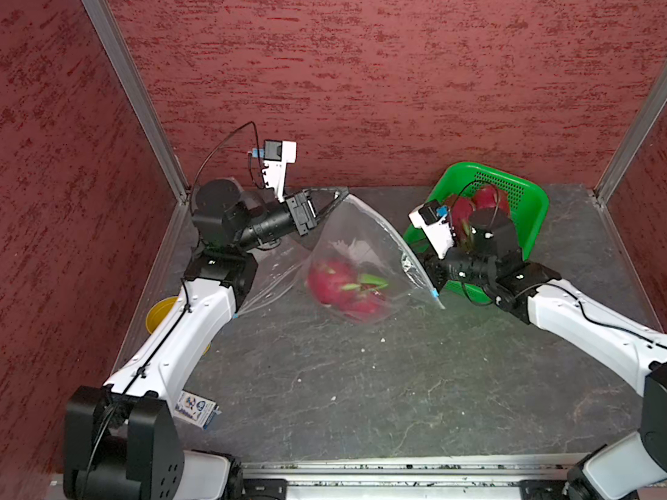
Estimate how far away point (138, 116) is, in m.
1.050
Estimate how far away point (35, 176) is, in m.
0.730
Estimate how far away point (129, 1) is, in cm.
87.4
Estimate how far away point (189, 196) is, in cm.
124.9
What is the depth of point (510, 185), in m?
1.148
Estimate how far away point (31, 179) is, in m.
0.724
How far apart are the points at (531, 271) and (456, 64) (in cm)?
53.7
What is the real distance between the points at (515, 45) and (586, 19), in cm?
14.4
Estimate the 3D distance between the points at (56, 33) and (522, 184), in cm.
103.7
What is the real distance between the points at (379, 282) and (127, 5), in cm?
74.8
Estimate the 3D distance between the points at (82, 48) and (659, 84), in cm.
121.1
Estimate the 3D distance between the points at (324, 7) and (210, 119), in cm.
41.2
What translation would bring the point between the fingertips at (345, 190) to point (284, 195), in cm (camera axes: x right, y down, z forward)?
-8.6, 1.1, -5.6
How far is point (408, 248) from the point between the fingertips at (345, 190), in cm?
13.9
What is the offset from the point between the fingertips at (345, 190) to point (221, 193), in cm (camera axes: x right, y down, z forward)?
-15.6, 1.5, -12.1
